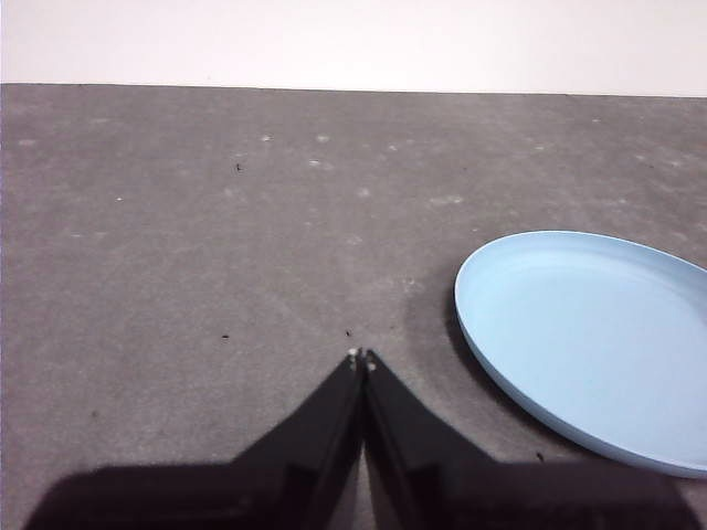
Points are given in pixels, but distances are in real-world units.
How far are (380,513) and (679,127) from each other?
2.610 feet

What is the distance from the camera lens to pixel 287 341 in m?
0.295

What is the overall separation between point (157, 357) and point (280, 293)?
86mm

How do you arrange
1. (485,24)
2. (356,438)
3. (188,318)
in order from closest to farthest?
(356,438)
(188,318)
(485,24)

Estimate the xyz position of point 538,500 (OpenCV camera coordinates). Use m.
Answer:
(0.018, 0.024, 0.052)

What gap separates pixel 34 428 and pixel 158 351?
0.218ft

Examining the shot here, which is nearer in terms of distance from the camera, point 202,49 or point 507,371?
point 507,371

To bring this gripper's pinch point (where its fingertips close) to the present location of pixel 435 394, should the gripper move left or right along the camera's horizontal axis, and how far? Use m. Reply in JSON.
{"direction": "right", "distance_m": 0.040}

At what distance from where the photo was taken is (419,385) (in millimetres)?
275

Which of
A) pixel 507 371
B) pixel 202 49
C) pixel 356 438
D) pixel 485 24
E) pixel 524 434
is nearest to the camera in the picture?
pixel 356 438

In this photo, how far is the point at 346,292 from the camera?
13.34 inches

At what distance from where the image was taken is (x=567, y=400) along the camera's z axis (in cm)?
27.0

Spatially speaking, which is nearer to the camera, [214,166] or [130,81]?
[214,166]

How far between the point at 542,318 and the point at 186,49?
1.958 ft

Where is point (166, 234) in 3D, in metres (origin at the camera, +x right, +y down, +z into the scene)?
(-0.148, -0.024, 0.380)

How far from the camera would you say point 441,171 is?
0.522 m

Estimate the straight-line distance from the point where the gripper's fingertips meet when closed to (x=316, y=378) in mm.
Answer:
146

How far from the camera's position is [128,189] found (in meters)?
0.434

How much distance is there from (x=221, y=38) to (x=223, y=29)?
12mm

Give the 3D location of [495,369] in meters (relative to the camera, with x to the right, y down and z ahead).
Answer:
(0.069, 0.053, 0.260)

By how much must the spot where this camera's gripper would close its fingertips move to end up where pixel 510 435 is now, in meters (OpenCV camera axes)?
(0.075, 0.058, 0.120)

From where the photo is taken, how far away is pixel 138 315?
0.302 meters

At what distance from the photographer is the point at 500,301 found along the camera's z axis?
33.4 cm

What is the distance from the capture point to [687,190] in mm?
529

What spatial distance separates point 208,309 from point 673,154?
58.9cm

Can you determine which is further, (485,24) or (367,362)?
(485,24)

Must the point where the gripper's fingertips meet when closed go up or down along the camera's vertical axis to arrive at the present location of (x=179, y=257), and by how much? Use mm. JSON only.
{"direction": "up", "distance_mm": 33}
